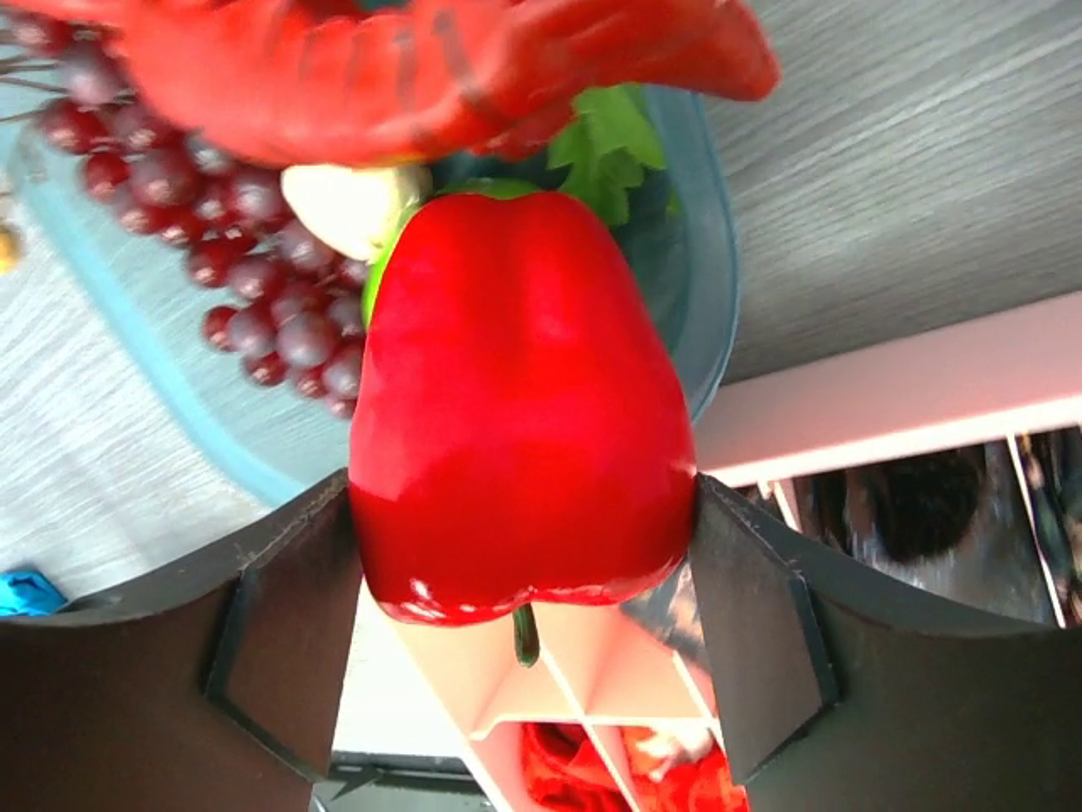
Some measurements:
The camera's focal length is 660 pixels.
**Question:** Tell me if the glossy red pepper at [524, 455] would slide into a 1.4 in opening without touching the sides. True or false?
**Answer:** False

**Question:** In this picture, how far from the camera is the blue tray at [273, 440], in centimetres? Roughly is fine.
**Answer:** The depth is 29 cm.

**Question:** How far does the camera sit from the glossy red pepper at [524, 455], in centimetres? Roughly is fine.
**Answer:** Maybe 12 cm.

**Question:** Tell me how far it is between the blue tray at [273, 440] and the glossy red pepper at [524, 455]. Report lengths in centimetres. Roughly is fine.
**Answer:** approx 21 cm

